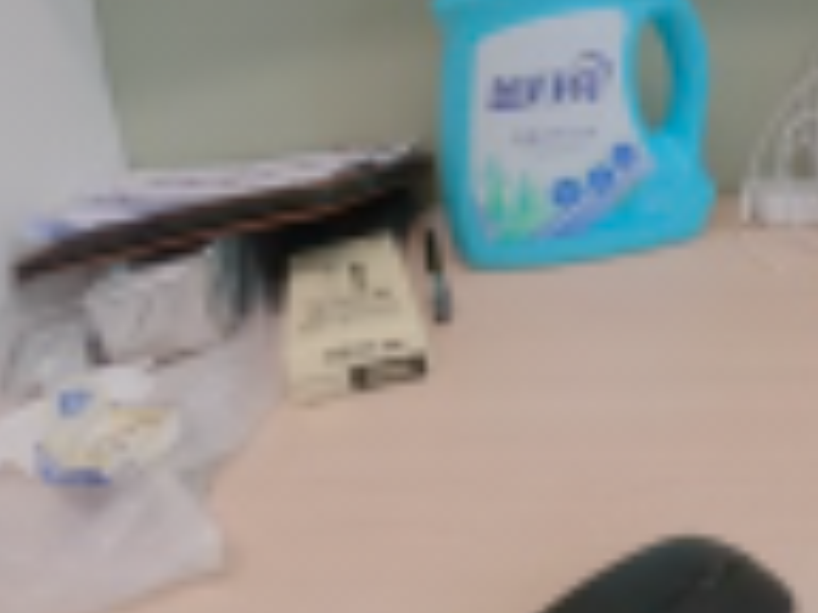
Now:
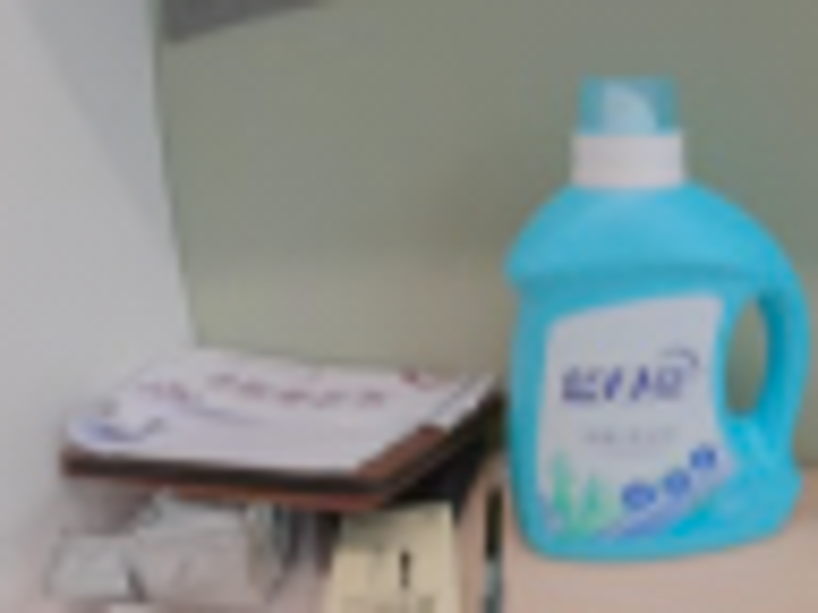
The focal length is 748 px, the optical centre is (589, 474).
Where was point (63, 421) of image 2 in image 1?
[14, 232]
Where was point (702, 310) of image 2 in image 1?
[611, 21]
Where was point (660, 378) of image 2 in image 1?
[577, 81]
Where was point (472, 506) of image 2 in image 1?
[412, 239]
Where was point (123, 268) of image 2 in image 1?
[62, 99]
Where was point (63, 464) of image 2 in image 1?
[15, 273]
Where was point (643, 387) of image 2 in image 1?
[562, 90]
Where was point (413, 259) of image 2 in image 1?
[335, 46]
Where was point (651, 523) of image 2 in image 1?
[581, 218]
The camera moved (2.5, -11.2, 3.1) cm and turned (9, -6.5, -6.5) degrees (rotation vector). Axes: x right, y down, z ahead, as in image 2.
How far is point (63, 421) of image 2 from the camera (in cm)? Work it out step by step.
Same point in image 1: (14, 232)
Lens distortion: too large to triangulate
Estimated depth ≈ 44.9 cm
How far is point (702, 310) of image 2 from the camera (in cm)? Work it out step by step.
Same point in image 1: (611, 21)
Lens distortion: too large to triangulate
Estimated depth ≈ 38.4 cm
